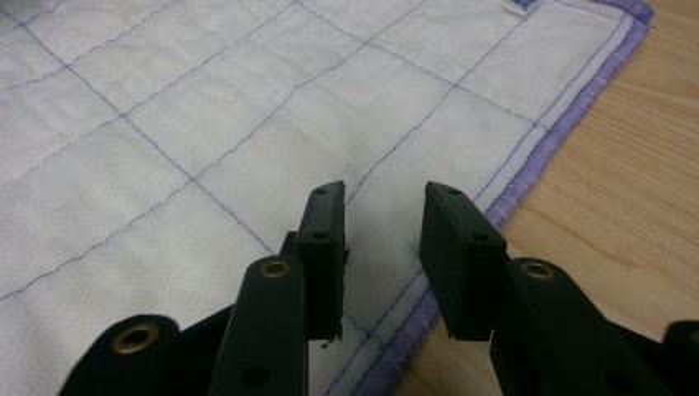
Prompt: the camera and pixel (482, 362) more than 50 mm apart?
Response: Yes.

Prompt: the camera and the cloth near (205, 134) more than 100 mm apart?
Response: Yes.

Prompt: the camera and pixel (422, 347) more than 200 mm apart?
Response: No.

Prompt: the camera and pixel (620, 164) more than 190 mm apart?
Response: No.

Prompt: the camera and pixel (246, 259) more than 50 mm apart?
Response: Yes.

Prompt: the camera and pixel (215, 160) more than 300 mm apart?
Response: No.

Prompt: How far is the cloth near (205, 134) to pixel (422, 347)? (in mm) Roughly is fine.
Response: About 106 mm.

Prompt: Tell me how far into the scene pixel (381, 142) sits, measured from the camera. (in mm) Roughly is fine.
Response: About 133 mm.

